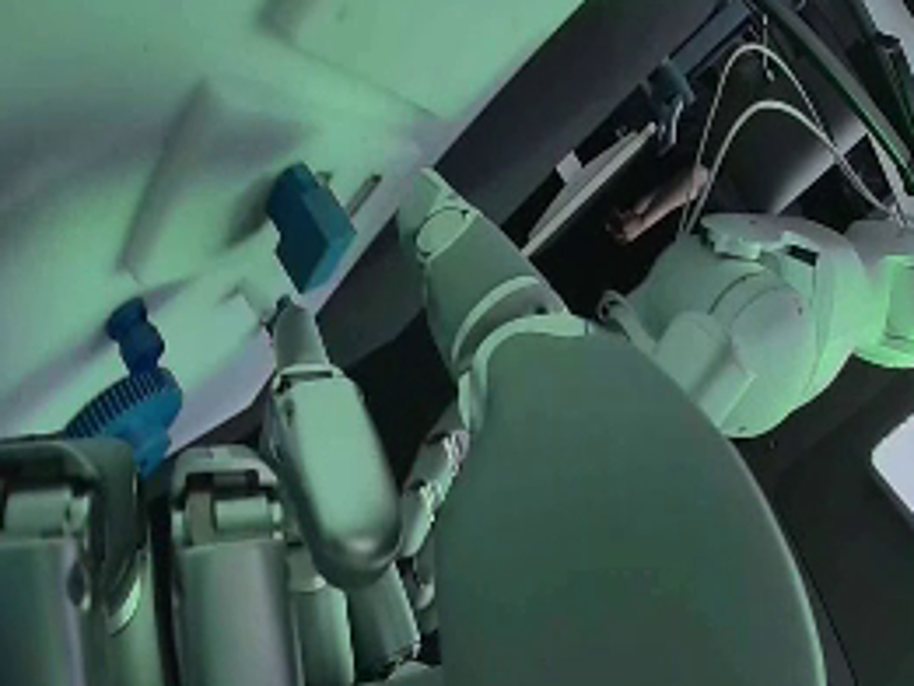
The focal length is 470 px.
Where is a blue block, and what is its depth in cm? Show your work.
Position in the image: (316, 229)
Endpoints: (276, 245), (338, 205)
Span in pixels = √((338 − 276)² + (245 − 205)²) = 74 px
Real span ≈ 2.2 cm
Distance = focal length × real span / span in pixels = 470 × 2.2 / 74 = 14.0 cm
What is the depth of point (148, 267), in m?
0.114
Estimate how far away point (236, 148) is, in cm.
10.8
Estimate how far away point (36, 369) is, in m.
0.110
